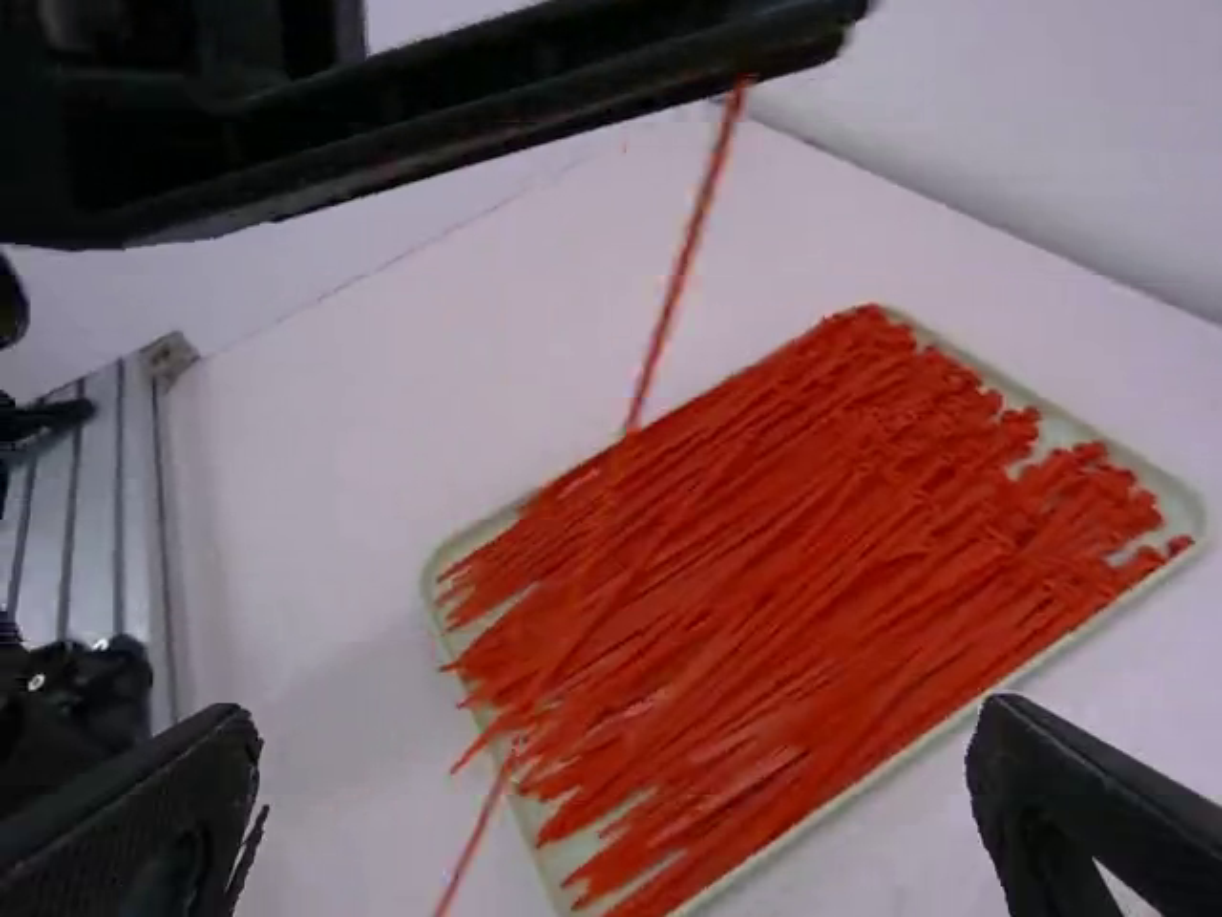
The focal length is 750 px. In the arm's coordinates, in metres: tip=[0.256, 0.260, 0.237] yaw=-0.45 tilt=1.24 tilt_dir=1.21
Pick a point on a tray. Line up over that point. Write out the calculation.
Tray: pixel (1180, 507)
Spot straight below the gripper: below the image
Gap right in the image ~ 0.230 m
Gap up in the image ~ 0.209 m
Image right, in the arm's axes = (cos(yaw), sin(yaw)) = (cos(-0.45), sin(-0.45)) = (0.900, -0.435)
Image up, in the arm's axes = (-sin(yaw), cos(yaw)) = (0.435, 0.900)
Move = gap right * image right + gap up * image up = 0.230 * (0.900, -0.435) + 0.209 * (0.435, 0.900) = (0.298, 0.088) m
New position = tip + move = (0.256, 0.260) + (0.298, 0.088) = (0.554, 0.348) m
Distance to move = sqrt(0.298**2 + 0.088**2) = 0.311 m
Already lined up (within 0.02 m)? 0.311 >= 0.02, so no
